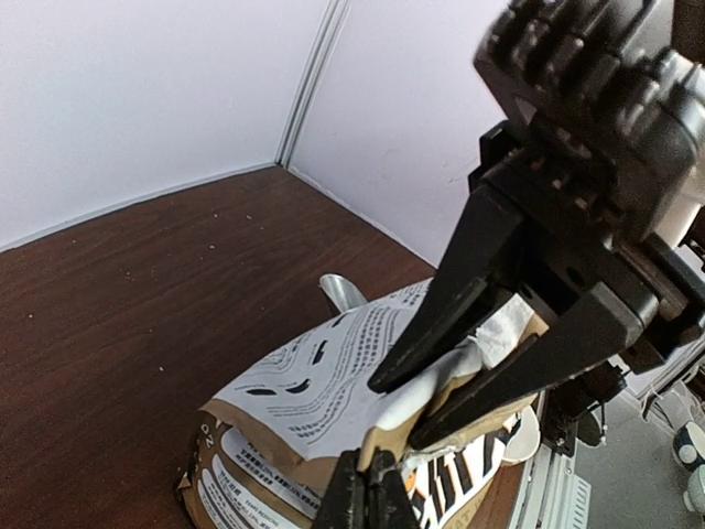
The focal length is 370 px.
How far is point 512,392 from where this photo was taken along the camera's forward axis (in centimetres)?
10.0

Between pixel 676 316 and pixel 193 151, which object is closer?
pixel 676 316

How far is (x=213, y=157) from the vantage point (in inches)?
26.15

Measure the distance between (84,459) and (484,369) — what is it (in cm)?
33.7

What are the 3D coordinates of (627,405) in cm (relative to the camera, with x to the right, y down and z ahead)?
(55.6, 27.0, 60.9)

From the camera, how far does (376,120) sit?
728 millimetres

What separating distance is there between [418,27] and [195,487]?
0.785 meters

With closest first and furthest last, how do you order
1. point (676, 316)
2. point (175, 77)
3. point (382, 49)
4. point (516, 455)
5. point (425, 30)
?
1. point (676, 316)
2. point (516, 455)
3. point (175, 77)
4. point (425, 30)
5. point (382, 49)

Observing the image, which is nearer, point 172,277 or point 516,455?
point 516,455

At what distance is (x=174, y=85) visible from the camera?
1.595 ft

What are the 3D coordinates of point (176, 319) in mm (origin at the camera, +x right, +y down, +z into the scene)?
(-220, 51, 402)

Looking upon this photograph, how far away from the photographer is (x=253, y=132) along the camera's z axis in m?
0.722

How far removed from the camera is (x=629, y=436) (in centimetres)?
53.4

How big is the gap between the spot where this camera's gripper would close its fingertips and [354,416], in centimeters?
4.2

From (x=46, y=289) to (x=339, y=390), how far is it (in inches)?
16.50

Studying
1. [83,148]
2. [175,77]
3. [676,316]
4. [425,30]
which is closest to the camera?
[676,316]

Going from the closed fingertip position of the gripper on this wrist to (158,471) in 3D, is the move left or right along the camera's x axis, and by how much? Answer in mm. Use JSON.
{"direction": "left", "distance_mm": 184}

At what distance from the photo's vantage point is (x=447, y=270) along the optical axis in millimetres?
116

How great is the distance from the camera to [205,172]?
0.674 meters

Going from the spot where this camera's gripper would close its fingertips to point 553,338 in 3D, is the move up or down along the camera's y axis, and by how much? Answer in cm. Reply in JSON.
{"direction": "up", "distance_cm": 3.5}

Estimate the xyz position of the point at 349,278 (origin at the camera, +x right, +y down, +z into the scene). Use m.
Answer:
(-0.020, 0.004, 0.591)

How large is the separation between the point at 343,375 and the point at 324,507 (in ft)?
0.346

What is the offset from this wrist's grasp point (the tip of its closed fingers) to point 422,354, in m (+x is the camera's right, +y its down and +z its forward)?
(0.019, -0.027, 0.027)

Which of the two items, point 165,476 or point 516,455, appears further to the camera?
point 516,455

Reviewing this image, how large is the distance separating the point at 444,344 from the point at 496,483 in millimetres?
368

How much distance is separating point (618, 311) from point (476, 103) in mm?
647

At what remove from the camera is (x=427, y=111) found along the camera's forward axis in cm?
67.2
